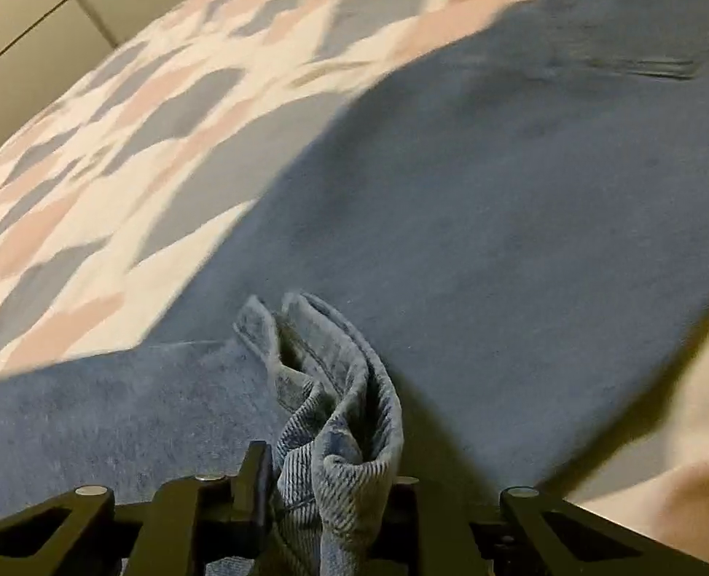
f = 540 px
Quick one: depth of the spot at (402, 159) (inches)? 12 inches
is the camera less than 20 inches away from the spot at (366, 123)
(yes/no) Yes
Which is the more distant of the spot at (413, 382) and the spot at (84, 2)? The spot at (84, 2)
